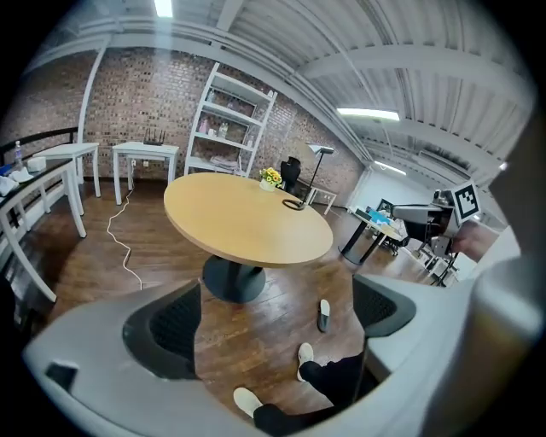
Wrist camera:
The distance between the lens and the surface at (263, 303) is 1.1m.
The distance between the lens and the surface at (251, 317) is 0.9m.
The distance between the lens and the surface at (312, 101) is 2.4m.
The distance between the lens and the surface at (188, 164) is 1.6m.
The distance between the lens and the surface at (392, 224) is 1.8m.
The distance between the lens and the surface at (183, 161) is 2.1m.
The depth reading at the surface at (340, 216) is 4.7m.
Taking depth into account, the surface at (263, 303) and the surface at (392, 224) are 2.4m apart.
